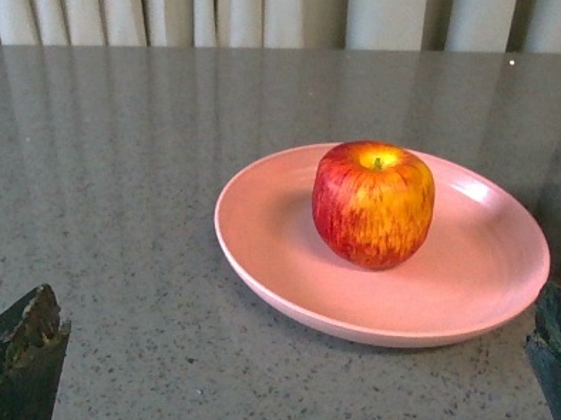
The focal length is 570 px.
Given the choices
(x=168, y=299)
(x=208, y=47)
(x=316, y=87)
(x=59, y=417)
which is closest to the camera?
(x=59, y=417)

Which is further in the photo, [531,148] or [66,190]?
[531,148]

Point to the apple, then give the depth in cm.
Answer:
(375,202), 31.0 cm

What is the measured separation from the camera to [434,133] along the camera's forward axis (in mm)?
531

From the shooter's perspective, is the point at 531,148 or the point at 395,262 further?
the point at 531,148

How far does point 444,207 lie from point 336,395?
0.578 feet

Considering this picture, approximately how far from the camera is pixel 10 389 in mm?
79

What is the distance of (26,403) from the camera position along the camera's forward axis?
8.4 cm

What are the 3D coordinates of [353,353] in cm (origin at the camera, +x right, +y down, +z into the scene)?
(3.6, 7.1, 29.3)

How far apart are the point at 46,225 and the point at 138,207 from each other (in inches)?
2.51

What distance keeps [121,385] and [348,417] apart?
105 millimetres

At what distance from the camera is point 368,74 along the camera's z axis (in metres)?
0.664

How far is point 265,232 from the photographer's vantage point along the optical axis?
366 mm

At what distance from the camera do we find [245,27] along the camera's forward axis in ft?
2.309

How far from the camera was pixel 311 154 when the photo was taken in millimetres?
420

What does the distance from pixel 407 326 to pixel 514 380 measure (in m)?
0.055

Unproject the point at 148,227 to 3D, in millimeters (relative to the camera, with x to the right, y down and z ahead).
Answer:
(-89, 11, 379)

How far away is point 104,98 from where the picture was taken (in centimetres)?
57.0
